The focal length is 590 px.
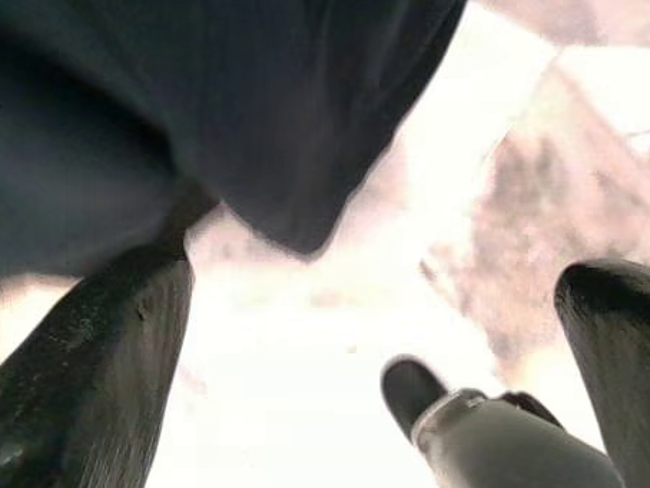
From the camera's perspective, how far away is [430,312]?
695 millimetres

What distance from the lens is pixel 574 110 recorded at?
0.73 metres

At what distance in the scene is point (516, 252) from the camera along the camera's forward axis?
70.4cm

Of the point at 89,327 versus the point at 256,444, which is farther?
the point at 256,444

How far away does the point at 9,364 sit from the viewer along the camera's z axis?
0.06 m

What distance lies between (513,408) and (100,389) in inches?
12.11

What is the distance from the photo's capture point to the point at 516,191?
71.8cm

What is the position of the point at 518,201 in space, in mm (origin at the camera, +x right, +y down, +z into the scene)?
(242, -53, 715)

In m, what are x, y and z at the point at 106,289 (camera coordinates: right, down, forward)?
(-0.028, 0.006, 0.076)

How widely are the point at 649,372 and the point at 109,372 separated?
0.07m

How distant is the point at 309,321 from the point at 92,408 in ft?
2.12

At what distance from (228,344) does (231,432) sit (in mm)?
104

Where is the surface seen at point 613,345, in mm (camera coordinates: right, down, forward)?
(41, 15, 82)

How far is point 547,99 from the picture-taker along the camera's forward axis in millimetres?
739

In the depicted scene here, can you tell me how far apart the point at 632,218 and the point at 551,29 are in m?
0.27

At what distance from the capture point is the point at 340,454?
2.224 ft

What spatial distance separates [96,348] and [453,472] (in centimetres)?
28.4

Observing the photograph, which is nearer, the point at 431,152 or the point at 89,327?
the point at 89,327

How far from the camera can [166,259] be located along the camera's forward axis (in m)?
0.09

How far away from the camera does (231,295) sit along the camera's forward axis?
71.2 cm

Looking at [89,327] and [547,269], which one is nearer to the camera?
[89,327]
